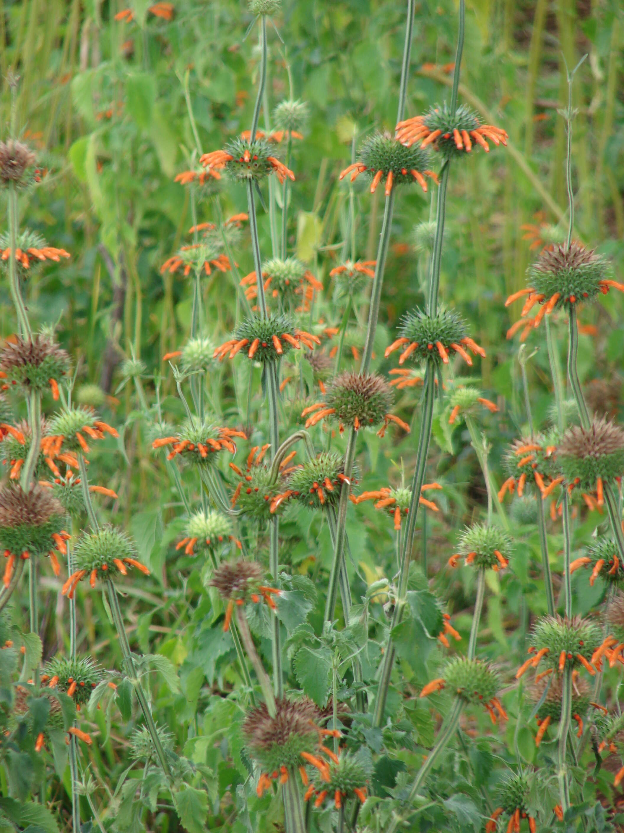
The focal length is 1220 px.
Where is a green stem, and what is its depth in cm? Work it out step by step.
Pixel: (134, 676)
Edges: (106, 580), (170, 781)
Apparent size = √((170 − 106)² + (781 − 580)²) = 211 px
Physical size ≈ 14.9 cm
Distance from the camera = focal length × physical size ÷ apparent size = 1220 × 14.9 ÷ 211 = 86.2 cm
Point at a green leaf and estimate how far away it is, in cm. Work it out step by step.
Pixel: (314, 672)
Edges: (306, 645), (319, 705)
Apparent size = √((319 − 306)² + (705 − 645)²) = 61 px
Physical size ≈ 4.0 cm
Distance from the camera = focal length × physical size ÷ apparent size = 1220 × 4.0 ÷ 61 = 80.0 cm
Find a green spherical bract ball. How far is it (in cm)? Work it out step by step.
Pixel: (568, 274)
Edges: (527, 277), (610, 271)
Apparent size = √((610 − 527)² + (277 − 271)²) = 83 px
Physical size ≈ 5.6 cm
Distance from the camera = focal length × physical size ÷ apparent size = 1220 × 5.6 ÷ 83 = 82.3 cm
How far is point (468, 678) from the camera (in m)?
0.805
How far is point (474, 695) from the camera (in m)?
0.808
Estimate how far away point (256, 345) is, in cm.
84.8
